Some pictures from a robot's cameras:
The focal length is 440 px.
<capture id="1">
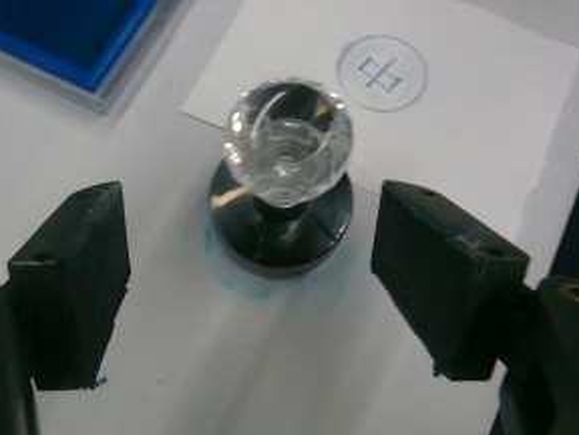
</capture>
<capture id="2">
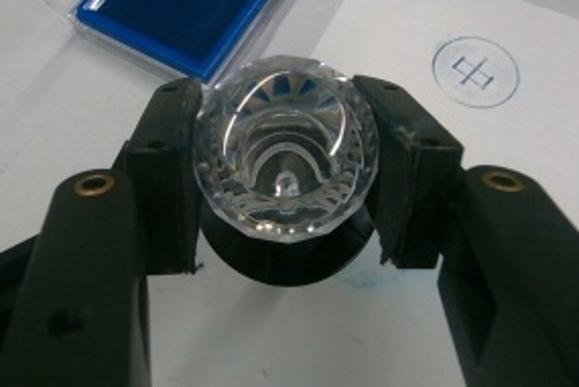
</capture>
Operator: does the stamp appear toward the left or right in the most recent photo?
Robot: Right.
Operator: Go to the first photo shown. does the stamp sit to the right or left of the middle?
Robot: Right.
